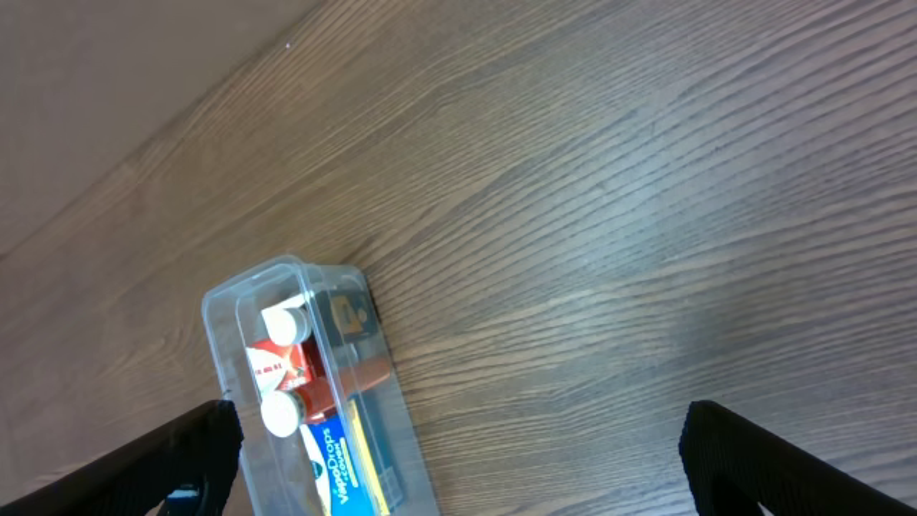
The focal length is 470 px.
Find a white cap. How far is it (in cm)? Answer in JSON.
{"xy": [281, 409], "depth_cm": 43.3}
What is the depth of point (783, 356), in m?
0.328
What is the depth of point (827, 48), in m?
0.312
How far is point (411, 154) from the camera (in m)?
0.453
